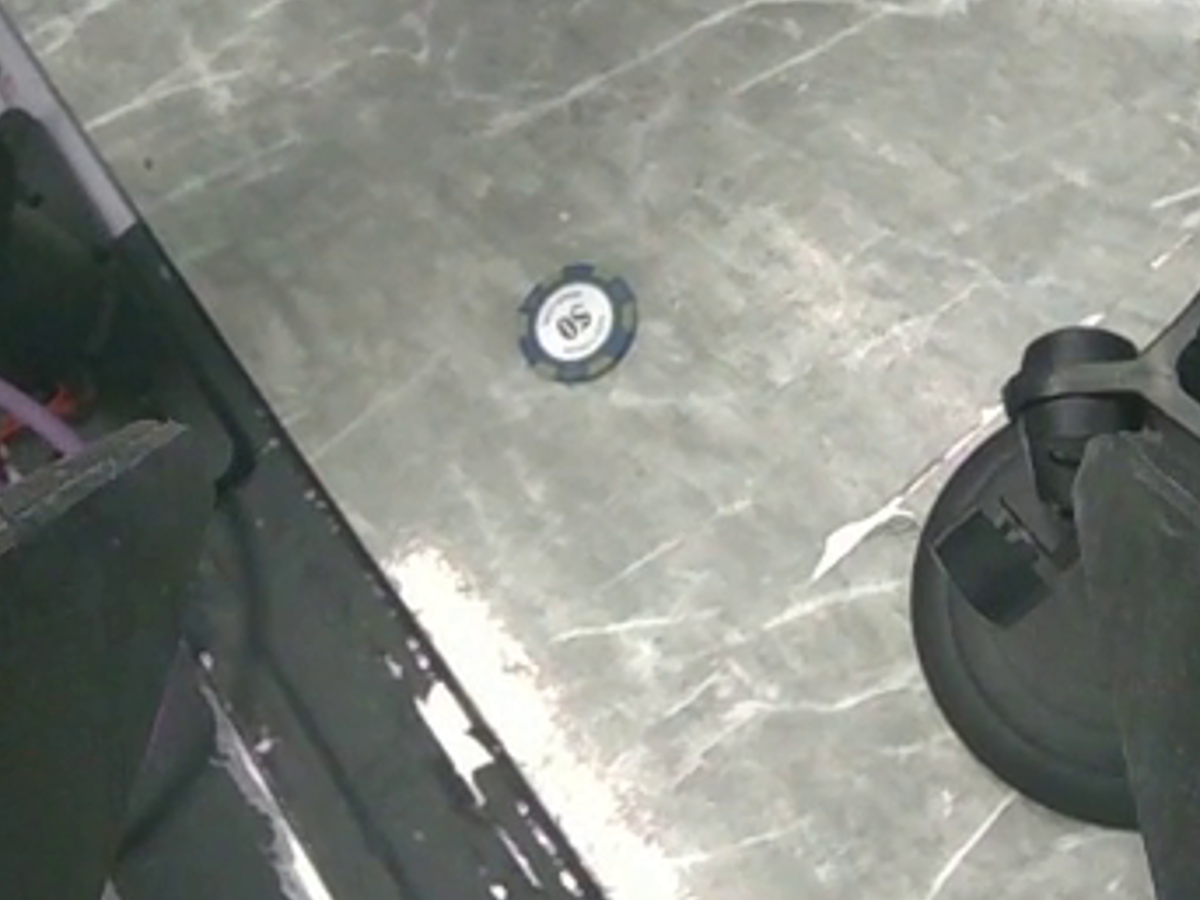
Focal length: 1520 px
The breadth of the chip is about 0.04 metres.
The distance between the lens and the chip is 0.49 metres.
